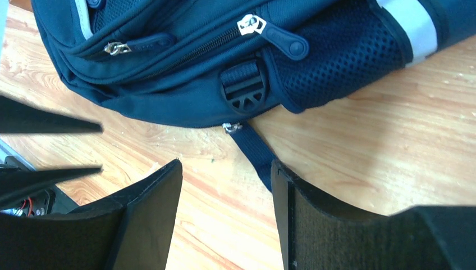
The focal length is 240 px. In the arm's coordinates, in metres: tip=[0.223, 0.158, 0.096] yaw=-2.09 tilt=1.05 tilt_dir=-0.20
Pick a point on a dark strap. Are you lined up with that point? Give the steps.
Dark strap: at (252, 149)
Going straight down, the gripper lands at: (273, 162)
Gap right in the image: about -0.018 m
Gap up in the image: about 0.013 m
Image right, in the arm's axes = (cos(yaw), sin(yaw)) = (cos(-2.09), sin(-2.09)) = (-0.496, -0.868)
Image up, in the arm's axes = (-sin(yaw), cos(yaw)) = (0.868, -0.496)
Move = gap right * image right + gap up * image up = -0.018 * (-0.496, -0.868) + 0.013 * (0.868, -0.496) = (0.020, 0.009) m
Target = tip + move = (0.223, 0.158) + (0.020, 0.009) = (0.243, 0.167) m
Length of the move = sqrt(0.020^2 + 0.009^2) = 0.022 m
Lined up (within 0.02 m)? 0.022 >= 0.02, so no
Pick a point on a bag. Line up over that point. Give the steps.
Bag: at (224, 50)
Going straight down, the gripper lands at: (273, 162)
Gap right in the image: about -0.002 m
Gap up in the image: about 0.075 m
Image right, in the arm's axes = (cos(yaw), sin(yaw)) = (cos(-2.09), sin(-2.09)) = (-0.496, -0.868)
Image up, in the arm's axes = (-sin(yaw), cos(yaw)) = (0.868, -0.496)
Move = gap right * image right + gap up * image up = -0.002 * (-0.496, -0.868) + 0.075 * (0.868, -0.496) = (0.066, -0.035) m
Target = tip + move = (0.223, 0.158) + (0.066, -0.035) = (0.289, 0.123) m
Length of the move = sqrt(0.066^2 + (-0.035)^2) = 0.075 m
Lined up to begin with (within 0.02 m)? 0.075 >= 0.02, so no
